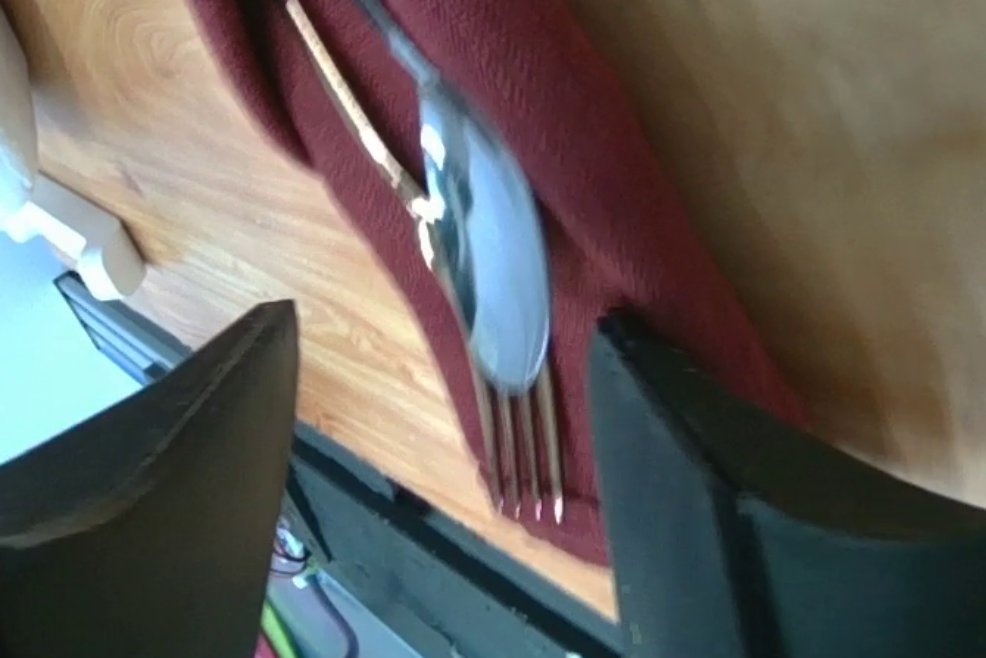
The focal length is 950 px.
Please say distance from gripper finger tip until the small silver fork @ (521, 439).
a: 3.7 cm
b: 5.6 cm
a
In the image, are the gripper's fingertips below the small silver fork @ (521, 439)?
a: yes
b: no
b
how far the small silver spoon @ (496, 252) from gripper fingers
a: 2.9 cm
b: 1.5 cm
b
